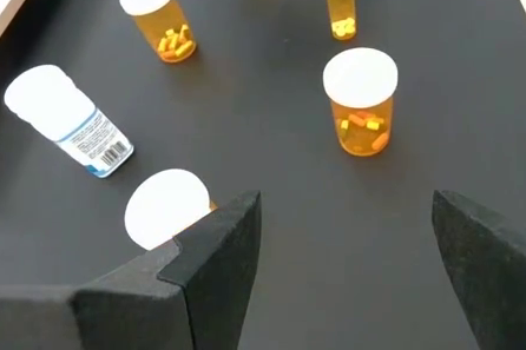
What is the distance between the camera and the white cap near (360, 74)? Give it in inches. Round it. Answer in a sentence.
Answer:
The camera is separated from the white cap near (360, 74) by 9 in.
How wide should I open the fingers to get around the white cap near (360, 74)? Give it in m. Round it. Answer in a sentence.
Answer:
A gripper closing on the white cap near (360, 74) needs an opening of about 0.04 m.
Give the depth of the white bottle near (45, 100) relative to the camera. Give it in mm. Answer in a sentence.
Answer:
The depth of the white bottle near (45, 100) is 246 mm.
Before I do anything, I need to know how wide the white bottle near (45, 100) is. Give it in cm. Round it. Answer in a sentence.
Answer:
The white bottle near (45, 100) is approximately 4 cm in width.
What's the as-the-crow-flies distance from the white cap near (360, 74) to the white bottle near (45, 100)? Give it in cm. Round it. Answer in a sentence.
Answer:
The distance of the white cap near (360, 74) from the white bottle near (45, 100) is about 20 cm.
